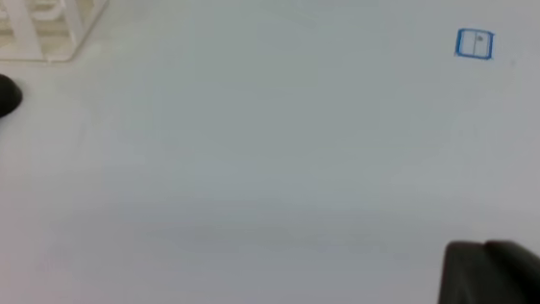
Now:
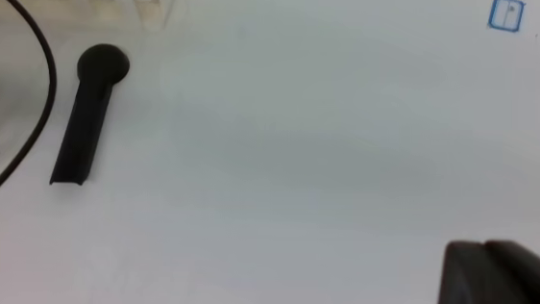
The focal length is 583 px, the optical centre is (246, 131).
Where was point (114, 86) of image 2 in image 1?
out of view
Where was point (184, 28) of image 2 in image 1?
[97, 60]
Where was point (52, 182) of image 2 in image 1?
out of view
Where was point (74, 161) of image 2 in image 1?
out of view
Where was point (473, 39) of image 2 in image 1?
[441, 68]
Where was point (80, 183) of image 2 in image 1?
out of view
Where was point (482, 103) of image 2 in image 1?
[463, 130]
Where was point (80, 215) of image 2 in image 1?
out of view
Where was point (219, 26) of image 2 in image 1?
[141, 58]
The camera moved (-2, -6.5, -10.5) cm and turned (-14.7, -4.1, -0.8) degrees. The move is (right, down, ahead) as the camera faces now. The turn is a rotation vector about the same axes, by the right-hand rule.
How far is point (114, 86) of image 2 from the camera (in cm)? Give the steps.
In image 1: out of view, so can't triangulate
Depth by eye ≈ 45.4 cm
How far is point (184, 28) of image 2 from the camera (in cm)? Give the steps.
In image 1: (97, 60)
Lens distortion: small
With the camera's turn undone = (97, 60) rotated by (14.7, 4.1, 0.8) degrees = (135, -100)
Disparity in y = -100 - 28 = -128 px
Pixels from centre = -100 - 131 = -231 px
Depth = (focal length · move down - pixels from centre · move ahead) / disparity = (583 · (-6.5) - (-231) · (-10.5)) / (-128) = (-3789.5 - 2425.5) / (-128) = -6215 / (-128) = 48.6 cm
